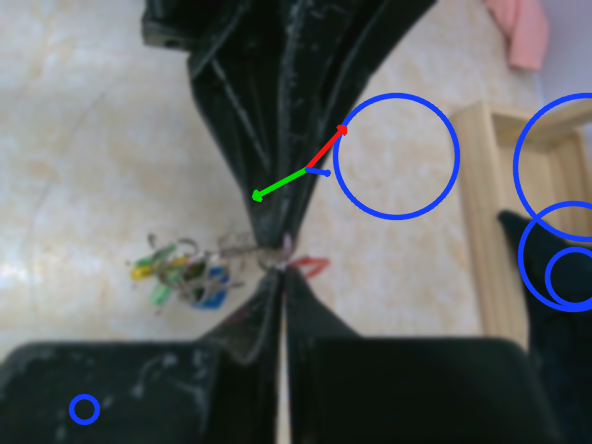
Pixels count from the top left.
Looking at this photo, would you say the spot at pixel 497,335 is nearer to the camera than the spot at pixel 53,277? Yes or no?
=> No
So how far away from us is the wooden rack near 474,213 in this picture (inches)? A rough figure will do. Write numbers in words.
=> Seventeen inches
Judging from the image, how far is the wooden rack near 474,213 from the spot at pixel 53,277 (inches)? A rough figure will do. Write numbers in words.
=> Seventeen inches
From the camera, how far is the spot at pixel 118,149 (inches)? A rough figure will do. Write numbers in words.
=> Eleven inches
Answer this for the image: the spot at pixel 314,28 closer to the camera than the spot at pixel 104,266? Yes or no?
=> Yes
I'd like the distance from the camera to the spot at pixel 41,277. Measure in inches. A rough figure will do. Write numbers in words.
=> Ten inches
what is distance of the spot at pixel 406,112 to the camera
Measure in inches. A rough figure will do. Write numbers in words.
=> Seventeen inches
